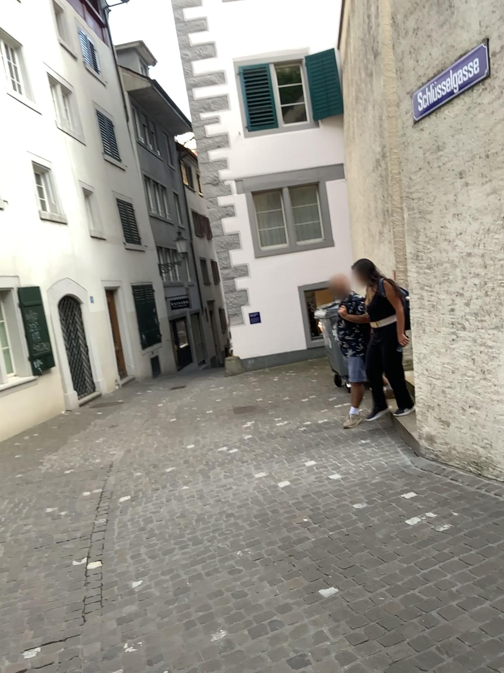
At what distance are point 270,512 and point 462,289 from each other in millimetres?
2034

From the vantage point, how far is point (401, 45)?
4105 millimetres

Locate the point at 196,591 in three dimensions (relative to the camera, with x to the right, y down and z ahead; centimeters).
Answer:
(-29, 143, 306)

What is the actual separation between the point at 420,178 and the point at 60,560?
147 inches

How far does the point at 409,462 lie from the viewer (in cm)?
434

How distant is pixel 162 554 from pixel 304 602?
1.33m

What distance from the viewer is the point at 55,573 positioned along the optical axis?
3.79 m

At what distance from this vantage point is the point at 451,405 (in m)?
3.92

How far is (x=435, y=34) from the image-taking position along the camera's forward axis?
365 cm

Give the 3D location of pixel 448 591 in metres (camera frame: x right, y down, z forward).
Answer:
(0.87, 1.15, 2.46)

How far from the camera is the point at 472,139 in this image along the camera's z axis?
338cm

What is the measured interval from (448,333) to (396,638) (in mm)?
2183

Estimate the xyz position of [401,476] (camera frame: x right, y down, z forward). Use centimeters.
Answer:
(111, 108, 412)

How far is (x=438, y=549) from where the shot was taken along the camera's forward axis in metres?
2.88

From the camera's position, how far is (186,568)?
11.2 feet

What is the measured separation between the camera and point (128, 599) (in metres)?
3.17
